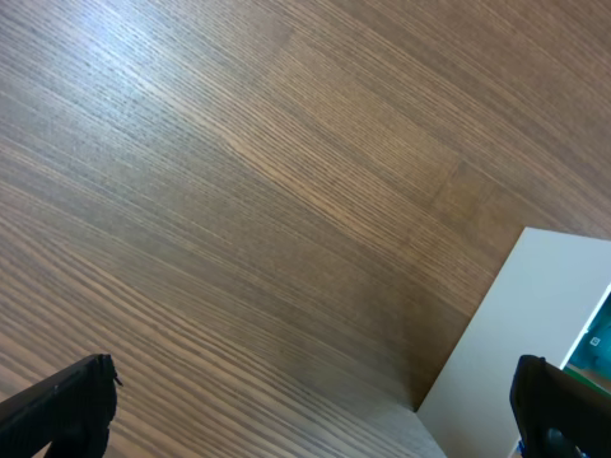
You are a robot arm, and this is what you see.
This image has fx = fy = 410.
How much distance separates the camera from point <381, 23>?
A: 0.662 metres
B: 0.453 metres
C: 0.969 metres
D: 0.310 metres
D
which is nearer, point <486, 392> or point <461, 182>
A: point <461, 182>
B: point <486, 392>
B
Find the depth of point <143, 229>.
A: 0.300 metres
B: 0.656 metres
A
Q: distance between point <461, 182> and point <284, 291>?
A: 0.086 metres
B: 0.167 metres
B
How far apart, point to point, are point <143, 229> and point <381, 23>?
A: 0.234 metres
B: 0.066 metres
C: 0.125 metres
D: 0.439 metres
A
What's the camera depth reading for point <141, 211>?
A: 0.299 metres
B: 0.166 metres
A
